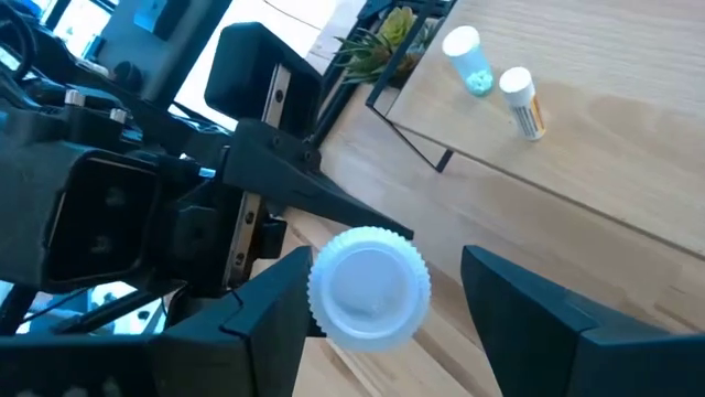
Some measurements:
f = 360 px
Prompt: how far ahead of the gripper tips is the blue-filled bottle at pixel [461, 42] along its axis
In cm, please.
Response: around 19.6 centimetres

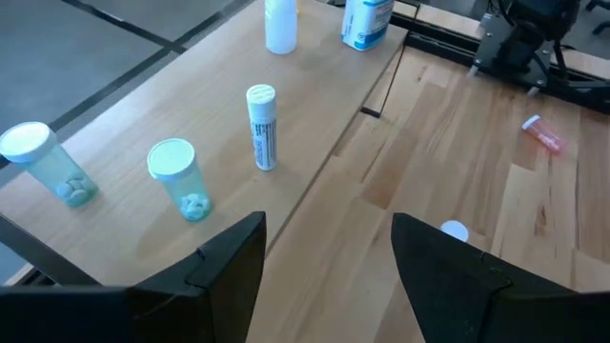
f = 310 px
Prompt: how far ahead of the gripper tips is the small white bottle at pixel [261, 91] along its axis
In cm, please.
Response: around 10.1 centimetres

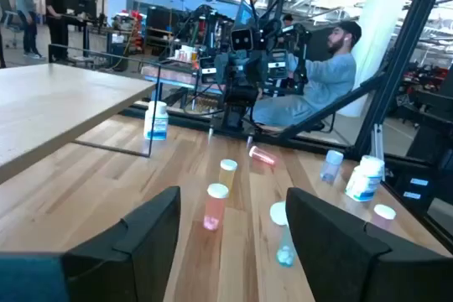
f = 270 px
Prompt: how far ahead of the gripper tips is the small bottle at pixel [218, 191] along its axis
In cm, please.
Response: around 21.3 centimetres

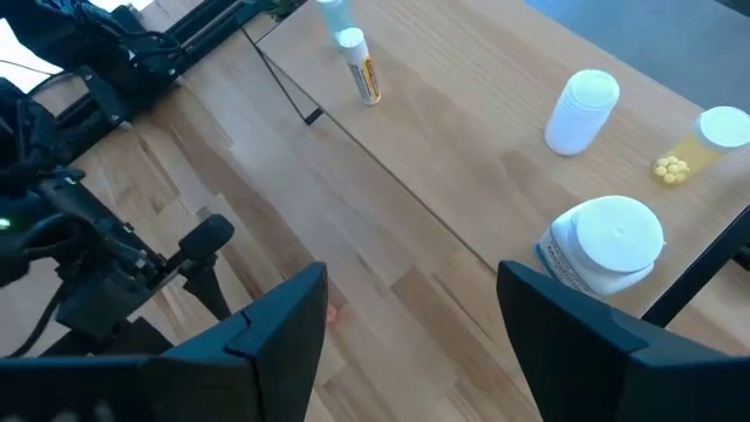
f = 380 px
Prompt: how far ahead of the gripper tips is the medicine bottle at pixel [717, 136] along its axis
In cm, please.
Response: around 11.9 centimetres

